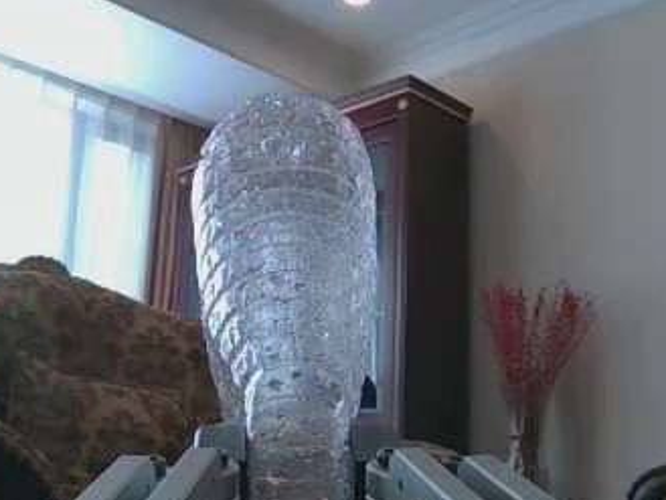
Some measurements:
Pick the nearer of the spot at pixel 175,349 and the spot at pixel 468,100.
spot at pixel 175,349
From this vantage point, how far off is the spot at pixel 148,237, in m? Leave out the unit.
4.01
Now find how far the spot at pixel 468,100 is from the spot at pixel 148,237. Use m. Leave out the unit.
1.72
What's the depth to the spot at pixel 69,452, in m? Leave out the unit.
1.47
What distance separates the spot at pixel 19,233 from the camera, in m? Leave out the unit.
3.53
Please report the distance between the lens and the spot at pixel 415,45. Use m. Leave out the unit.
3.66
What distance separates the spot at pixel 282,11 from the camera, in m? Leave out the unit.
3.47
